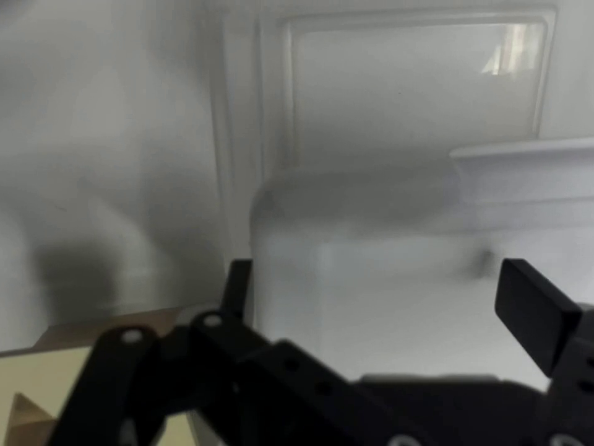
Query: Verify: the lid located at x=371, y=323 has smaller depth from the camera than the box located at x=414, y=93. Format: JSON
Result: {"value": true}
